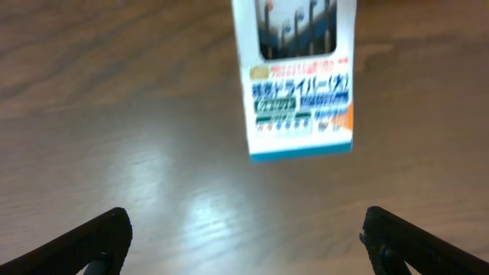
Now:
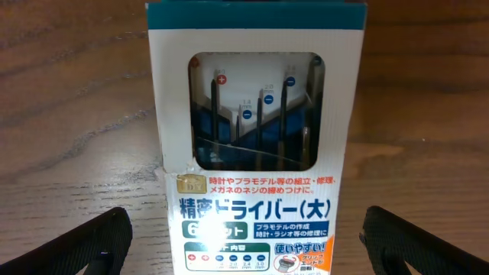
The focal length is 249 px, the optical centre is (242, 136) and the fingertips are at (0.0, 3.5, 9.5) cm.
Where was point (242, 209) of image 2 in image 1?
[292, 87]
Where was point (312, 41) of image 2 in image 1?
out of view
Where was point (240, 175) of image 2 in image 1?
[289, 62]
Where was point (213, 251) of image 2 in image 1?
[274, 122]
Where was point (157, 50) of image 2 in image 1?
out of view
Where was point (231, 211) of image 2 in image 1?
[284, 89]
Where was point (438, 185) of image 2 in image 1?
[422, 70]
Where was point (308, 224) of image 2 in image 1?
[334, 94]
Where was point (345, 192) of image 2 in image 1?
[357, 80]
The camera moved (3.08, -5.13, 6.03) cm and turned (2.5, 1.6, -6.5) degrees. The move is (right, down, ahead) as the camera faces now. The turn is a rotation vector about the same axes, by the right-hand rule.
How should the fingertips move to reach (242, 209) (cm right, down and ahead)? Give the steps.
Same point in image 1: (292, 87)
Lens distortion: small
With the camera's turn undone = (292, 87) rotated by (-2.5, -1.6, 6.5) degrees = (289, 104)
Shift in y = 104 - 209 = -105 px
Pixels from centre = 104 - 136 = -32 px
Depth = (focal length * move down - pixels from centre * move ahead) / shift = (249 * (-5.13) - (-32) * 6.03) / (-105) = (-1277.37 - (-192.96)) / (-105) = -1084.41 / (-105) = 10.3 cm
Right of the camera = (x - centre x) * depth / focal length = (242 - 242) * 10.3 / 249 = 0.0 cm
Down from the camera = (y - centre y) * depth / focal length = (209 - 136) * 10.3 / 249 = 3.0 cm
From the fingertips = (right, down, depth) - fingertips = (0.0, 3.0, 10.3) - (0.0, 3.5, 9.5) = (0.0, -0.5, 0.8) cm
Between the fingers? maybe
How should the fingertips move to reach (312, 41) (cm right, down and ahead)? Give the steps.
Same point in image 1: out of view, so can't triangulate
Depth ≈ 8.5 cm
Right of the camera = (x - centre x) * depth / focal length = (312 - 242) * 8.5 / 249 = 2.4 cm
Down from the camera = (y - centre y) * depth / focal length = (41 - 136) * 8.5 / 249 = -3.2 cm
From the fingertips = (right, down, depth) - fingertips = (2.4, -3.2, 8.5) - (0.0, 3.5, 9.5) = (2.4, -6.7, -1.0) cm
Between the fingers? no
